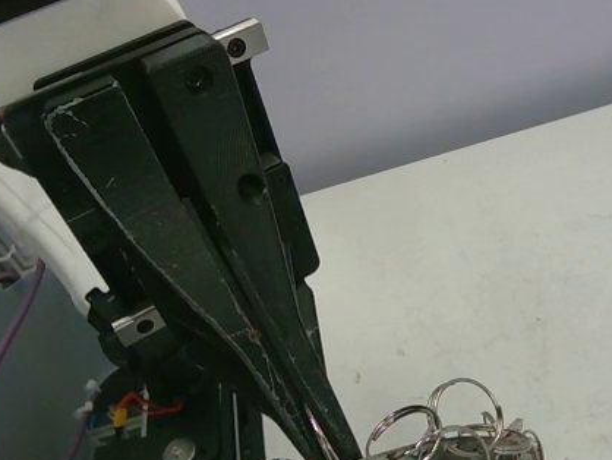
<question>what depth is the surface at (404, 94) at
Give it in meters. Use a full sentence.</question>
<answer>The surface at (404, 94) sits 0.725 m from the camera.</answer>
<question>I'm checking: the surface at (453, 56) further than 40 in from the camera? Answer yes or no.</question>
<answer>no</answer>
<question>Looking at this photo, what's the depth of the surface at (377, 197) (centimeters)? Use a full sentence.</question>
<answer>Relative to the camera, the surface at (377, 197) sits at a depth of 70.4 cm.</answer>
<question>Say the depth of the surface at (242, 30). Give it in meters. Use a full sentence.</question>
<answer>The surface at (242, 30) lies at roughly 0.170 m from the camera.</answer>
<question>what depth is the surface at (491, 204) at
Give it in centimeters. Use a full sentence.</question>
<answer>The surface at (491, 204) lies at roughly 63.8 cm from the camera.</answer>
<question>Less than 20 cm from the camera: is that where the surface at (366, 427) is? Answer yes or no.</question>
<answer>no</answer>
